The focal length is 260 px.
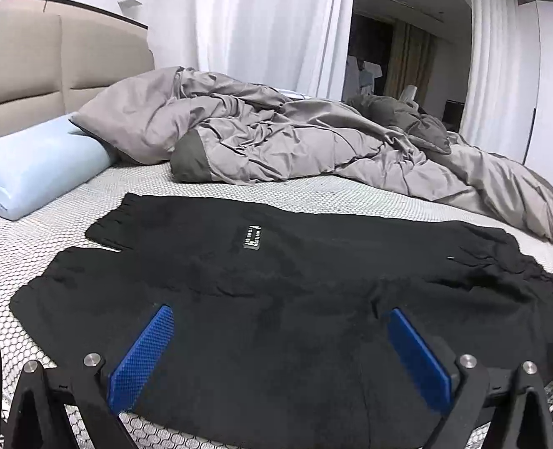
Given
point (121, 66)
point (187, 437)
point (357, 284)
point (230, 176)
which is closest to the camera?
point (187, 437)

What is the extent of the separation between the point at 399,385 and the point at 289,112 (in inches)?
33.82

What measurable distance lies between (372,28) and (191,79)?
3.405 m

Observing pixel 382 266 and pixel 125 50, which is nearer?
pixel 382 266

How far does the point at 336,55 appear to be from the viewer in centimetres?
138.8

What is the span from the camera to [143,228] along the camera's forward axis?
380mm

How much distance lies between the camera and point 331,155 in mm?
720

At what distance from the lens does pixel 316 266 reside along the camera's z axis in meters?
0.359

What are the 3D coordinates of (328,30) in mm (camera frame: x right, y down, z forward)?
(327, -1266, 1291)

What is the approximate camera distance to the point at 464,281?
336 millimetres

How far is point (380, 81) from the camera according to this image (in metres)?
3.229

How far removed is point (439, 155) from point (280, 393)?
859 millimetres

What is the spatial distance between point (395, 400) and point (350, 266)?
223 mm

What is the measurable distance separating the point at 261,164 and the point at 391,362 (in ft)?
1.881

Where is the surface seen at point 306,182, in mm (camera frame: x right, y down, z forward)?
(81, -115, 684)

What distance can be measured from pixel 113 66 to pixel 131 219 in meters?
1.218

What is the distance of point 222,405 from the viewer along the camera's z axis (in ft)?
0.510

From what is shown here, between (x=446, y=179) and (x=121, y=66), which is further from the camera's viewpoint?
(x=121, y=66)

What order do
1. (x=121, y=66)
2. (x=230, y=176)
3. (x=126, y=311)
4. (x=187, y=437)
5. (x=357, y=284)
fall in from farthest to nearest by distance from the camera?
(x=121, y=66), (x=230, y=176), (x=357, y=284), (x=126, y=311), (x=187, y=437)

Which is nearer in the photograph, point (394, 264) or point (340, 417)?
point (340, 417)

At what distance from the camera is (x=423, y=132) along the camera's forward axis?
2.550 feet

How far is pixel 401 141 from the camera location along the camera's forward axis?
0.759m

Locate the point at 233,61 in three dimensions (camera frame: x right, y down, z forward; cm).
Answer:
(-29.0, -111.0, 148.0)
